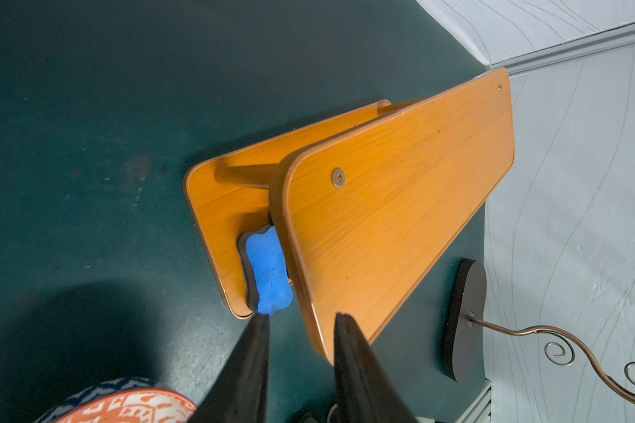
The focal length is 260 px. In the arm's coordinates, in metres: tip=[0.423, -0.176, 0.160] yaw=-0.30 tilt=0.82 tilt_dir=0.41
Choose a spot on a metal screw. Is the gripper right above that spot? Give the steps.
Metal screw: at (336, 177)
Spot straight below the gripper: (303, 330)
Error right in the image ≈ 0.014 m
Error up in the image ≈ 0.053 m
Image right, in the arm's axes = (cos(yaw), sin(yaw)) = (cos(-0.30), sin(-0.30)) = (0.955, -0.296)
Image up, in the arm's axes = (-sin(yaw), cos(yaw)) = (0.296, 0.955)
Move = error right × image right + error up × image up = 0.014 × (0.955, -0.296) + 0.053 × (0.296, 0.955) = (0.029, 0.046) m
New position = tip + move = (0.423, -0.176) + (0.029, 0.046) = (0.452, -0.130) m
Distance to move = √(0.029² + 0.046²) = 0.054 m
Lined up (within 0.02 m)? 0.054 ≥ 0.02, so no
